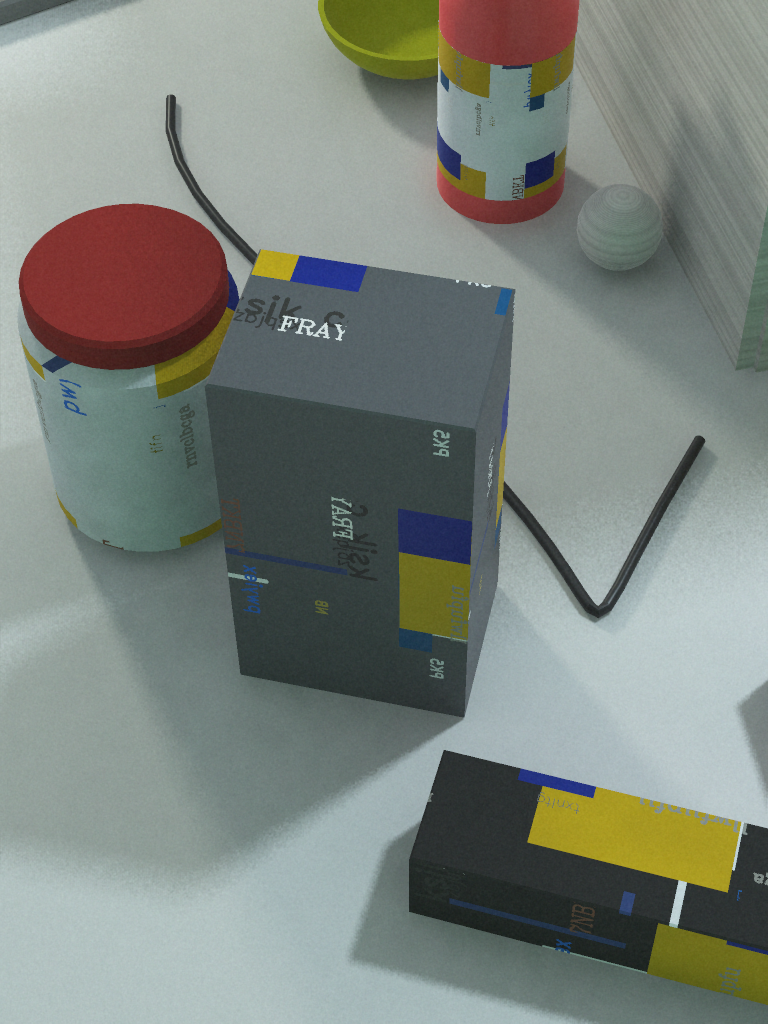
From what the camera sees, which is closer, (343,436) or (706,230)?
(343,436)

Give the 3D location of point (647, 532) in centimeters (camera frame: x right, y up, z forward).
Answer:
(10.9, -0.9, 78.2)

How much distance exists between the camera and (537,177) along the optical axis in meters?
0.891

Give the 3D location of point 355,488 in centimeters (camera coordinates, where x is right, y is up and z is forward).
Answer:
(-1.0, 0.8, 63.7)

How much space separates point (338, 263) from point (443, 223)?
0.269 metres

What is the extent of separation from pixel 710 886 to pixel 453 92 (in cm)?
39.6

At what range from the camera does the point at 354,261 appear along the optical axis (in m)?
0.893

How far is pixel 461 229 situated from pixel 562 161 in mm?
58

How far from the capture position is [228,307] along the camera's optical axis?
28.44 inches

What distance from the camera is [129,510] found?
75.7 cm

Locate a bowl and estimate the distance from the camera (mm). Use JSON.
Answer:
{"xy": [385, 35], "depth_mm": 996}

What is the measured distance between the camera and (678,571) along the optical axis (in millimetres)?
776

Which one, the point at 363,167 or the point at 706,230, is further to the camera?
the point at 363,167

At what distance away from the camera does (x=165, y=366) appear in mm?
703

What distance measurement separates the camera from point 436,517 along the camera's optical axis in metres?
0.639

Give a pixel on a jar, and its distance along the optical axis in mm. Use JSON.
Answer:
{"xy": [128, 370], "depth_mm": 700}

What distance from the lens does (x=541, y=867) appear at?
25.43 inches

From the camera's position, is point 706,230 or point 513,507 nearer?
point 513,507

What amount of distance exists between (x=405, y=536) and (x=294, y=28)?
1.469 feet
